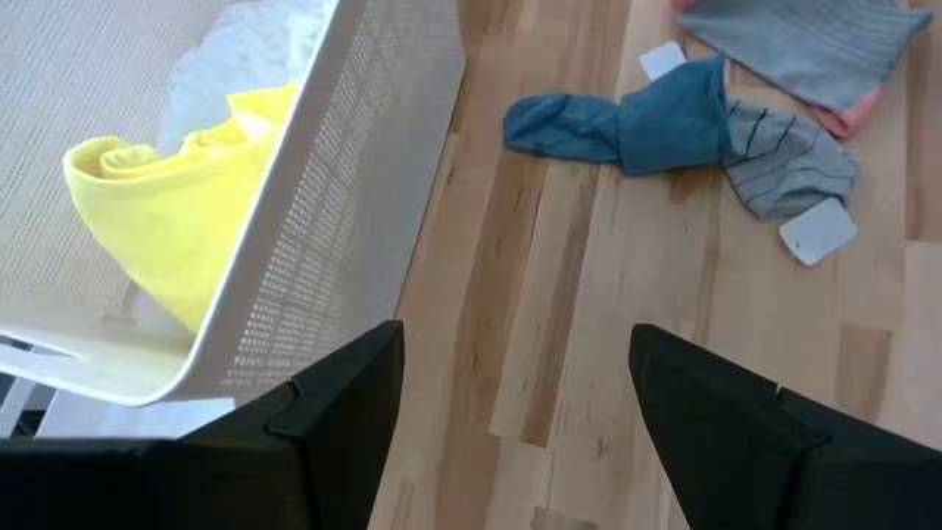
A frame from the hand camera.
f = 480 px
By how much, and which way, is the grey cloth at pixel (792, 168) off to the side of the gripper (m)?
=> It's 0.226 m right.
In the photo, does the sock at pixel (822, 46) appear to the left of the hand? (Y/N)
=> N
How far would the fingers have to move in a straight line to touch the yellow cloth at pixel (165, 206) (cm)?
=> It measures 25.7 cm.
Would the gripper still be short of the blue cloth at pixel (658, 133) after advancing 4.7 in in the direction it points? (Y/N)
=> Y
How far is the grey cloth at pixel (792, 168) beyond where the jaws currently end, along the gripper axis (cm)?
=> That'd be 26.0 cm.
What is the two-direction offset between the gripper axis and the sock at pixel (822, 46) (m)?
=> You'd move 0.272 m right and 0.095 m up.
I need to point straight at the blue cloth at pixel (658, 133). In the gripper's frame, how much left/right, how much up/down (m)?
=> You'd move 0.132 m right and 0.029 m up.
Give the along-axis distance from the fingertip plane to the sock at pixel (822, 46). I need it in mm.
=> Around 326 mm forward.
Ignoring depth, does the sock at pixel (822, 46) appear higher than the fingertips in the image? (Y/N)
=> Y.
